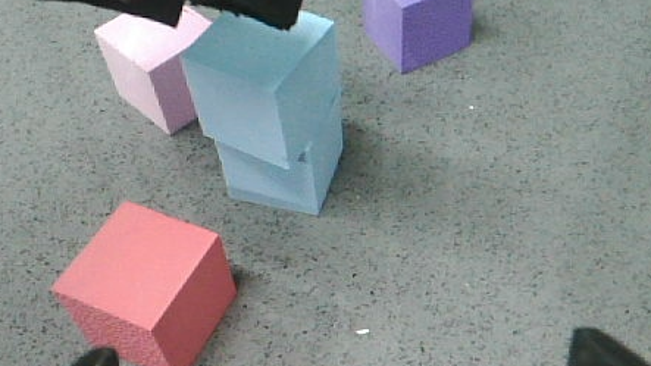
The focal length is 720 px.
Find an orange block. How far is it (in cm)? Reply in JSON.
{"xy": [147, 291], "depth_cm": 35.5}
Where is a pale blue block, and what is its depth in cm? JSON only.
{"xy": [265, 85], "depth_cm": 35.3}
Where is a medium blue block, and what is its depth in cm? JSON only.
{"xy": [299, 188], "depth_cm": 43.8}
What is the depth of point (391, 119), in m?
0.504
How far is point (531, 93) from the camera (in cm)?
51.4
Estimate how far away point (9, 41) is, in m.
0.580
